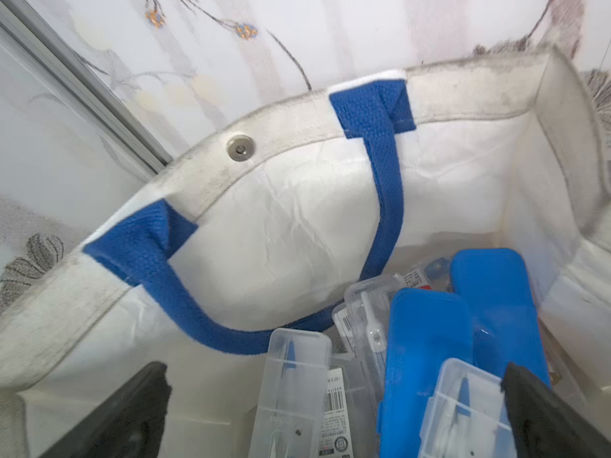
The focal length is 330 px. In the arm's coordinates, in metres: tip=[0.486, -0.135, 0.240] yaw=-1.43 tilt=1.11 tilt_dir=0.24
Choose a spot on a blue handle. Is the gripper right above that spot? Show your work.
Blue handle: at (386, 208)
Spot straight below the gripper: (375, 416)
Offset right in the image ≈ 0.018 m
Offset up in the image ≈ 0.107 m
Image right, in the arm's axes = (cos(yaw), sin(yaw)) = (cos(-1.43), sin(-1.43)) = (0.140, -0.990)
Image up, in the arm's axes = (-sin(yaw), cos(yaw)) = (0.990, 0.140)
Move = offset right * image right + offset up * image up = 0.018 * (0.140, -0.990) + 0.107 * (0.990, 0.140) = (0.108, -0.003) m
New position = tip + move = (0.486, -0.135) + (0.108, -0.003) = (0.594, -0.138) m
Length of the move = sqrt(0.108^2 + (-0.003)^2) = 0.108 m
Lined up (within 0.02 m)? 0.108 >= 0.02, so no
